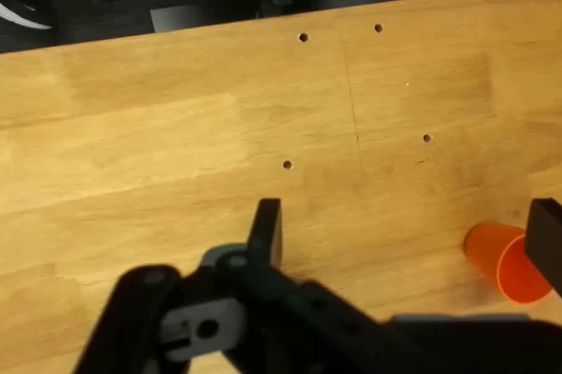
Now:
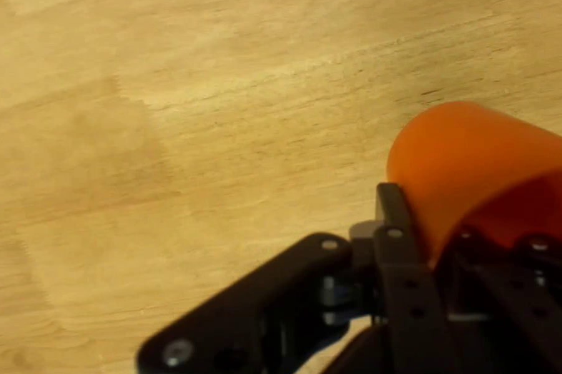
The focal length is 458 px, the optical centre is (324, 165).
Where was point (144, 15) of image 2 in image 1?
[84, 221]
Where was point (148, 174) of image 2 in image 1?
[75, 331]
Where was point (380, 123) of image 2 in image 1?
hidden
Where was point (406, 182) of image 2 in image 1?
moved
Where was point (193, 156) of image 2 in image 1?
hidden
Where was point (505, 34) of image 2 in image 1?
[320, 234]
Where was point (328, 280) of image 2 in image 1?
on the gripper
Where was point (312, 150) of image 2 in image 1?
hidden
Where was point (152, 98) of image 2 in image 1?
[84, 276]
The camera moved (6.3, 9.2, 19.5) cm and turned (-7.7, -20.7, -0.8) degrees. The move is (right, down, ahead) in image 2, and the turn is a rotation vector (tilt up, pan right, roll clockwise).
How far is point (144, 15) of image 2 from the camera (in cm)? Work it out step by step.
In image 1: (84, 221)
Lens distortion: small
Without the rotation = (84, 221) rotated by (7.7, 20.7, 0.8) degrees = (269, 154)
Parallax in y = 154 - 15 = 139 px
Pixels from centre = 154 - 165 = -11 px
Depth = (focal length * move down - pixels from centre * move ahead) / parallax = (458 * 9.2 - (-11) * 19.5) / 139 = (4213.6 - (-214.5)) / 139 = 4428.1 / 139 = 31.9 cm
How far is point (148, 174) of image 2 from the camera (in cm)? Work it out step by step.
In image 1: (75, 331)
Lens distortion: small
Without the rotation = (75, 331) rotated by (7.7, 20.7, 0.8) degrees = (264, 248)
Parallax in x = 264 - 148 = 116 px
Pixels from centre = 264 - 324 = -60 px
Depth = (focal length * move right - pixels from centre * move ahead) / parallax = (458 * 6.3 - (-60) * 19.5) / 116 = (2885.4 - (-1170)) / 116 = 4055.4 / 116 = 35.0 cm
